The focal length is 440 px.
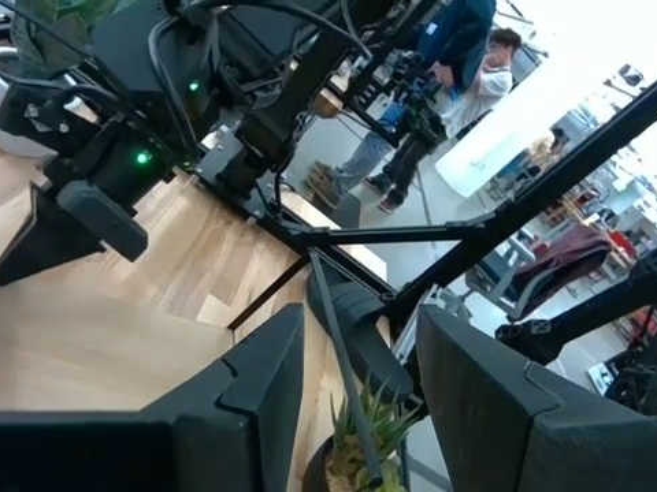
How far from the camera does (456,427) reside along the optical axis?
80 millimetres

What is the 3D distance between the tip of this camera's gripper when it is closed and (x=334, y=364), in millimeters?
537

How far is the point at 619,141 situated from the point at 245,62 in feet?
1.740

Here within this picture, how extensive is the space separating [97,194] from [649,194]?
17.240 ft

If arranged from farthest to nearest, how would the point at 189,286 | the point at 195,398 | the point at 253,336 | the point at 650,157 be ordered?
the point at 650,157 > the point at 189,286 > the point at 253,336 > the point at 195,398

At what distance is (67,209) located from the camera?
0.951 feet

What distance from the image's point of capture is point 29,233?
1.032 ft

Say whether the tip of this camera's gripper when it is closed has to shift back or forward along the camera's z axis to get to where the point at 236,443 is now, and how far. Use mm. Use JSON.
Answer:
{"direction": "back", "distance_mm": 55}

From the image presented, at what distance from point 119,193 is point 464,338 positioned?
30.6 cm

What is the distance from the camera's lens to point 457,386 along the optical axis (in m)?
0.078

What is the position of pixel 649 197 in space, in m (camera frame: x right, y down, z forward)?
(3.173, -0.480, 4.338)

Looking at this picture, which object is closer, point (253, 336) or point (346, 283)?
point (253, 336)

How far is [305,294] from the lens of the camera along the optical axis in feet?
2.278

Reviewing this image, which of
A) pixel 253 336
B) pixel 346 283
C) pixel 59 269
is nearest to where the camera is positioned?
pixel 253 336

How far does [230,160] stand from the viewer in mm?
709

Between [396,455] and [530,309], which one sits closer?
[396,455]

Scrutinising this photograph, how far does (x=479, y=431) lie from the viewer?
0.070 m

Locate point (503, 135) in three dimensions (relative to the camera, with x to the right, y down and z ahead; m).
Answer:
(1.692, -1.068, 4.291)

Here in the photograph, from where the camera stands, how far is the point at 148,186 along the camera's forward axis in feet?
1.097

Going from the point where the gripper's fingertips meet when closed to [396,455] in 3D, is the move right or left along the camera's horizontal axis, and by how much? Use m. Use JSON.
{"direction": "right", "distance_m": 0.061}

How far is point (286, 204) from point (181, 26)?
1.744 feet

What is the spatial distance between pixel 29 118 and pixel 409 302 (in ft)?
2.094

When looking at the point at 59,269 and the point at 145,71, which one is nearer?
the point at 145,71

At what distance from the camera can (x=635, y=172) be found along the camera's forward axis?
14.649ft

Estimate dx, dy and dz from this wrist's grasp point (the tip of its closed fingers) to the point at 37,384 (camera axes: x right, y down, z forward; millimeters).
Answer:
(-212, 77, 195)

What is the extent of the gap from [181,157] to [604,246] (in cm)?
291.6

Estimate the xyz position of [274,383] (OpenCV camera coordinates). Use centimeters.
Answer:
(-0.9, 2.2, 7.1)
